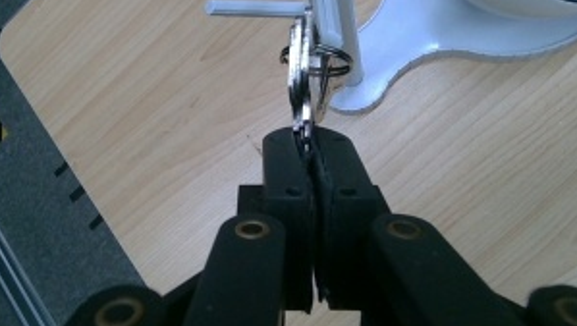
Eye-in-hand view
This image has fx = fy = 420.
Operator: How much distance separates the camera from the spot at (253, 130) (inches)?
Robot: 13.6
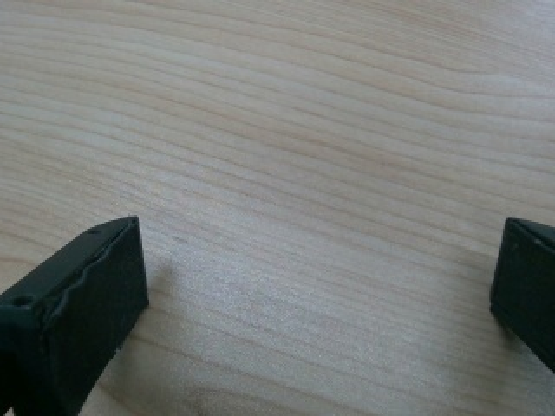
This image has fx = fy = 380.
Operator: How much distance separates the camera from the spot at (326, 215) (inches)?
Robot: 4.2
